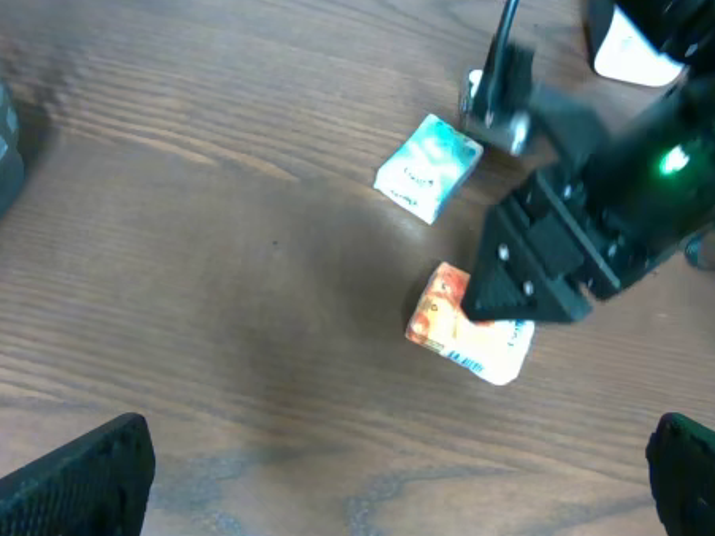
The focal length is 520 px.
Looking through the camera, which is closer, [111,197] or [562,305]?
[562,305]

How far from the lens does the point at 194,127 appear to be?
0.399m

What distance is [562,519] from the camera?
305mm

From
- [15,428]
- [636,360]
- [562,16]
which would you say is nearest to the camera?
[15,428]

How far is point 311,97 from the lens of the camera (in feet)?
1.405

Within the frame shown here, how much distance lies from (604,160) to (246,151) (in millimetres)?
264

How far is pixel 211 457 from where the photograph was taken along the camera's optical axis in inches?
11.78

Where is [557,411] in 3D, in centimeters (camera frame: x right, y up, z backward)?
(13.3, -9.6, -33.4)

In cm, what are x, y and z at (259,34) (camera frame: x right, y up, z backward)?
(-8.5, 20.4, -45.3)

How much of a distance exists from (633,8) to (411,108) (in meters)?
0.256

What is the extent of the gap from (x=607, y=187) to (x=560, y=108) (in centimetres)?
6.4

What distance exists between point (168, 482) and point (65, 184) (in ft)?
0.694

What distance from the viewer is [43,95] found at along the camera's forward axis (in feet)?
1.294

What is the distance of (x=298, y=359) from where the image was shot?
0.330m

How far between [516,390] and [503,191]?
0.163 meters

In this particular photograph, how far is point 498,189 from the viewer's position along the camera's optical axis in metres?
0.410

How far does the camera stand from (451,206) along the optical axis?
15.63 inches

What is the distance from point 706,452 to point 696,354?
35.7 cm

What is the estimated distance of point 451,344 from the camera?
0.320m

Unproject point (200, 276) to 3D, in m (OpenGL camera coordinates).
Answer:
(-0.102, -0.006, -0.346)

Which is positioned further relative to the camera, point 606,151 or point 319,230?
point 319,230

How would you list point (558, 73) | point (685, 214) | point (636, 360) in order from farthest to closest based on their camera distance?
1. point (558, 73)
2. point (636, 360)
3. point (685, 214)

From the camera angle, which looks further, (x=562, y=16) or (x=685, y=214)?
(x=562, y=16)
